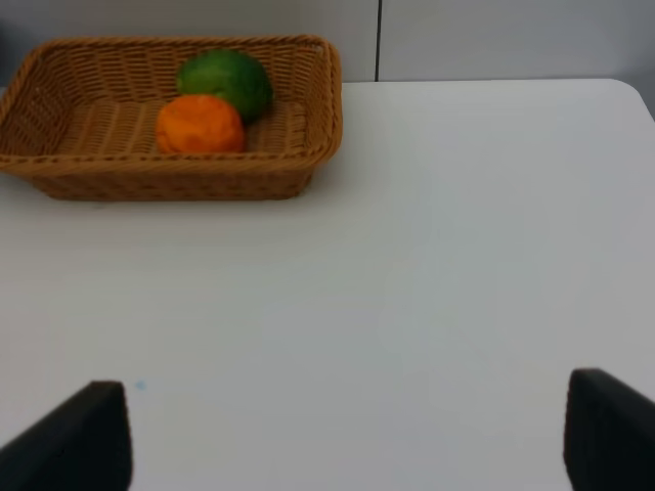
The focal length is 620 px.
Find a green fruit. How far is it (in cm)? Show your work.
Position in the image: (226, 74)
Opposite edges: (187, 61), (271, 100)
Apparent span = √((271 - 187)² + (100 - 61)²) = 93 px
Real span ≈ 8.6 cm
Distance = focal length · real span / apparent span = 620 · 8.6 / 93 = 57.3 cm
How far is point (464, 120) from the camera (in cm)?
64.7
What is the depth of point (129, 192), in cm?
54.1
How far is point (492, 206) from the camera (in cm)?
55.9
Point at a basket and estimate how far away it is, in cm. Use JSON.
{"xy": [80, 104], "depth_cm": 65.8}
